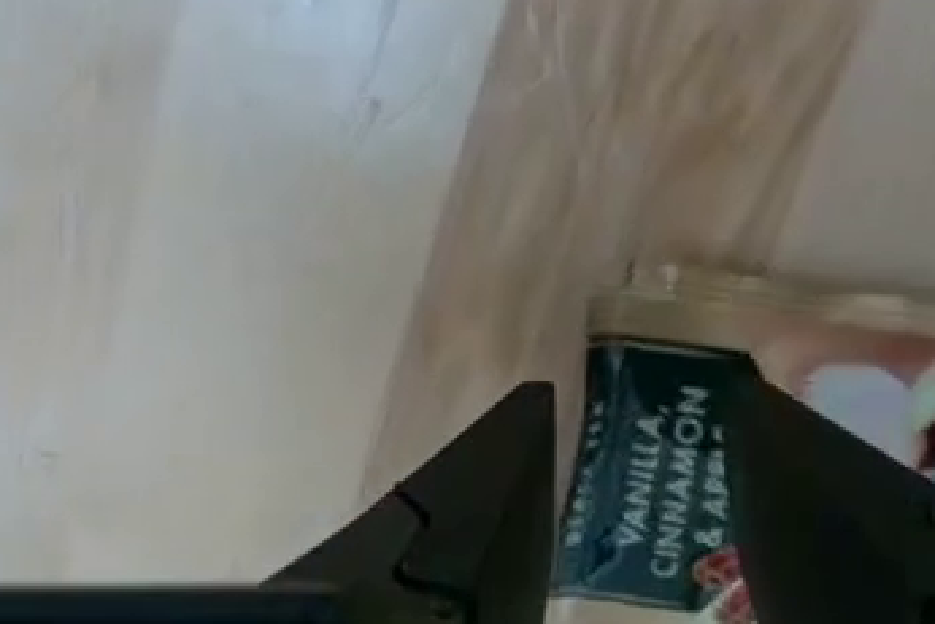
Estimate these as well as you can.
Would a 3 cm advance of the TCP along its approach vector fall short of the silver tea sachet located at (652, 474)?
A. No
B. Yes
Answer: A.
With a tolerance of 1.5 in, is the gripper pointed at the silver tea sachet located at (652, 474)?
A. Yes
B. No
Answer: A.
